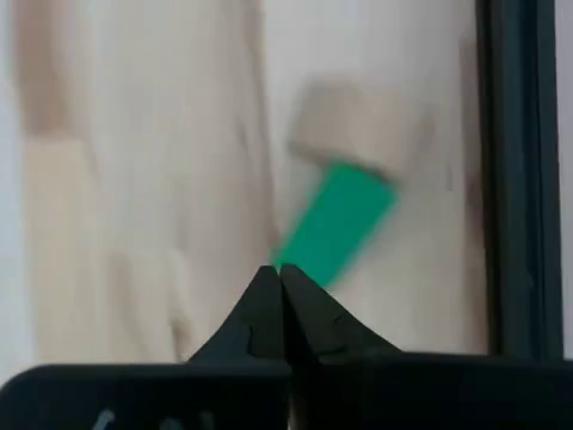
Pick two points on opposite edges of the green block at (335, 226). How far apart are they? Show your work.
Physical size ≈ 2.8 cm
Opposite edges: (307, 210), (363, 243)
Size in the image = sqrt((363 - 307)^2 + (243 - 210)^2) = 65 px
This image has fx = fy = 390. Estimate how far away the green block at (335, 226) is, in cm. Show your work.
Depth = focal length * physical size / size in the image = 390 * 2.8 / 65 = 16.8 cm
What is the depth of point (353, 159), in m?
0.176
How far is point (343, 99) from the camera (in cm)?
17.6
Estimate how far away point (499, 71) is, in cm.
15.5
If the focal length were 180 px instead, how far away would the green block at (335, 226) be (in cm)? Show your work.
Depth = focal length * physical size / size in the image = 180 * 2.8 / 65 = 7.8 cm
